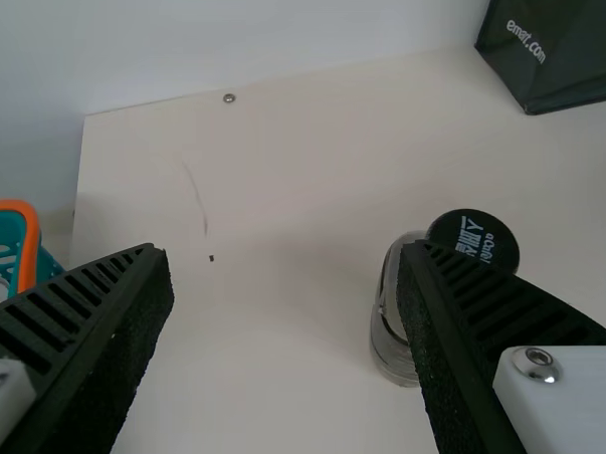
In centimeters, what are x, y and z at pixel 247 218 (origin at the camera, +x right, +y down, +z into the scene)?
(-5.2, -0.8, 37.3)

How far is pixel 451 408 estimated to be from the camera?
2.96 inches

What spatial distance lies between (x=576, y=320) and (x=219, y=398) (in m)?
0.27

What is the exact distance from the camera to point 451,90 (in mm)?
445

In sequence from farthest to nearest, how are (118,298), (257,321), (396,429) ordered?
1. (257,321)
2. (396,429)
3. (118,298)

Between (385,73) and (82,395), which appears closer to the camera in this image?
(82,395)

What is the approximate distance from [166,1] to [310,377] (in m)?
0.36

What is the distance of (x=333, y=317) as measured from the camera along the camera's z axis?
321 mm

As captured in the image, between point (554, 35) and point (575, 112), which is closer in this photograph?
point (554, 35)

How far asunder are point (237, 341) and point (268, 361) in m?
0.03

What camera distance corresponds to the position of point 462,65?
466 mm

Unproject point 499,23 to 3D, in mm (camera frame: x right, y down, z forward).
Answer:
(225, -232, 434)

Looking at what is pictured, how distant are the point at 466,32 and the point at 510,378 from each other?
20.19 inches

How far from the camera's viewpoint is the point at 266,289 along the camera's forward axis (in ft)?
1.10

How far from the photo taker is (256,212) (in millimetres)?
375

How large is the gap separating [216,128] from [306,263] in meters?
0.19

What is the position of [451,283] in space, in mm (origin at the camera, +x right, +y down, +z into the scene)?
(38, 14, 99)

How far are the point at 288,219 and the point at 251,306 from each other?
0.292ft

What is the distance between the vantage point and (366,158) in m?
0.40

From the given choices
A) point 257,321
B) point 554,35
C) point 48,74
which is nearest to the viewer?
point 257,321

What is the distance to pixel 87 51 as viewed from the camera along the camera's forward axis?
39.4cm

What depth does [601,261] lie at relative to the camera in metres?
0.33

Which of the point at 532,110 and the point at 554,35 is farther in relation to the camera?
the point at 532,110
